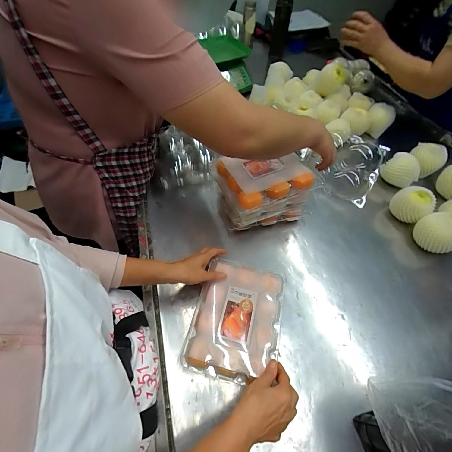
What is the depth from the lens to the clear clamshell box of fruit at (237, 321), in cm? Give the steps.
Opposite edges: (252, 268), (220, 379)
Physical size across the view ~ 23.0 cm
Apparent size = sqrt((252 - 220)**2 + (379 - 268)**2) = 116 px
Focal length ~ 240 px
Distance = focal length * physical size / apparent size = 240 * 23.0 / 116 = 47.6 cm
